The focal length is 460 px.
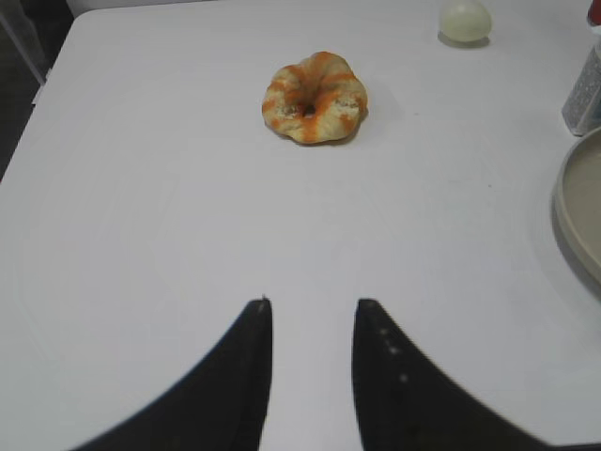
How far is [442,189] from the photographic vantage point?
403 mm

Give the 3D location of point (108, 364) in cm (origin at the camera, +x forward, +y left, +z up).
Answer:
(31.9, 13.1, -10.5)

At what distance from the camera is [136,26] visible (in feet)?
1.887

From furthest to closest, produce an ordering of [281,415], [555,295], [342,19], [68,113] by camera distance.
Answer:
1. [342,19]
2. [68,113]
3. [555,295]
4. [281,415]

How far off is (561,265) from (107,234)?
35.9 cm

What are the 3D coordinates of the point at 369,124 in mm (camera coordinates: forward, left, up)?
(455, -68, 84)

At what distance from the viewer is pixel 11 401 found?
1.007ft

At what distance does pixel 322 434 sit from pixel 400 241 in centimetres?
15.5

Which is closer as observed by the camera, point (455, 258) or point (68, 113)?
point (455, 258)

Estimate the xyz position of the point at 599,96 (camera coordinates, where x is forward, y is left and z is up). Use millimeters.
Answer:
(401, -257, 98)

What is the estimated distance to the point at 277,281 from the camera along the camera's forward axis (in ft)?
1.153

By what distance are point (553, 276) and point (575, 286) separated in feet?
0.051

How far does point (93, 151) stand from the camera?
440 millimetres

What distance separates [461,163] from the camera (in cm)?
42.1

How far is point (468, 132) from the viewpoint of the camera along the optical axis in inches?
17.55

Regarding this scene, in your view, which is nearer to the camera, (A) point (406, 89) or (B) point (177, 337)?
(B) point (177, 337)

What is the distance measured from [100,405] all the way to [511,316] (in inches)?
11.31

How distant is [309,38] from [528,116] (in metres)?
0.257

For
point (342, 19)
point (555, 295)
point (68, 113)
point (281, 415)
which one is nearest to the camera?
point (281, 415)

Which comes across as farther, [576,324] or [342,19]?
[342,19]

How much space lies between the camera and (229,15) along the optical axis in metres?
0.584

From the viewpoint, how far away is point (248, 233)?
1.244 feet

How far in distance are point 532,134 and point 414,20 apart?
218 mm
